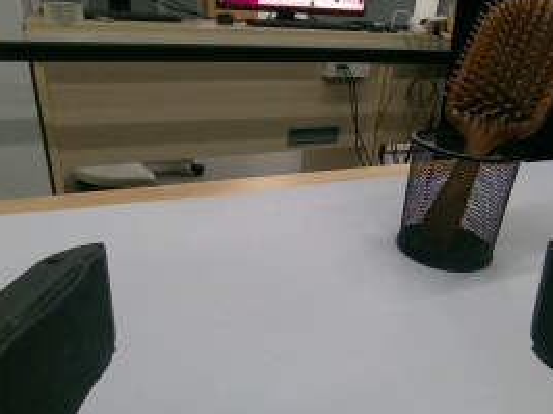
would the cup @ (460, 184) be more than 130 mm across
Yes or no?
No.
How far back from the lens is the wooden paddle hairbrush @ (531, 30)? A rough figure will do.
The camera is 361 mm from the wooden paddle hairbrush @ (531, 30).
Say the depth of the cup @ (460, 184). A rough figure will do.
About 341 mm.
